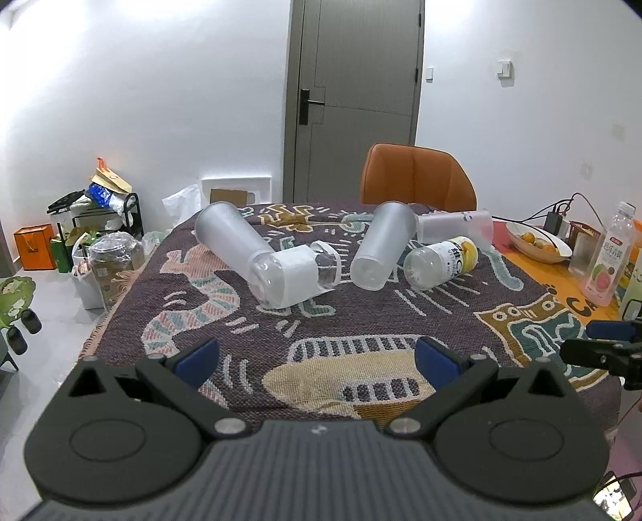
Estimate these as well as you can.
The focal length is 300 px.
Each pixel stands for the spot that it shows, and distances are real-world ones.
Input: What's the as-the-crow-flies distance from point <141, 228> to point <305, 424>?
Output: 2038 millimeters
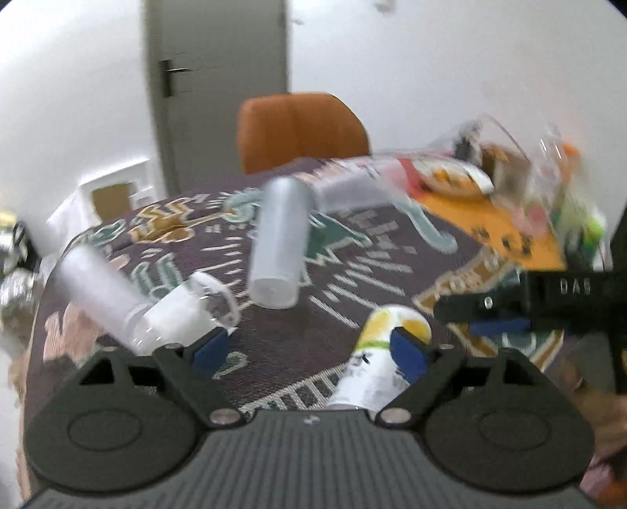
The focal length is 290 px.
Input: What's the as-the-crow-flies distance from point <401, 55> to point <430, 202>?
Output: 772 millimeters
